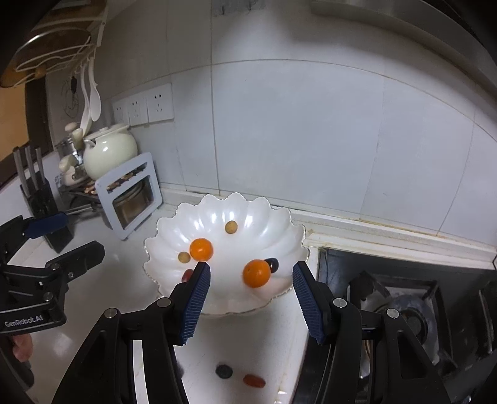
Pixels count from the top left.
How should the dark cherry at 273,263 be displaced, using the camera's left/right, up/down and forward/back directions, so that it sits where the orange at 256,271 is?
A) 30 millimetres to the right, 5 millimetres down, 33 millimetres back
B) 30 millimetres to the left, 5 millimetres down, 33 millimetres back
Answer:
B
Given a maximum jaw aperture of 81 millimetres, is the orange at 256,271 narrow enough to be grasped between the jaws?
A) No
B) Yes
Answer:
B
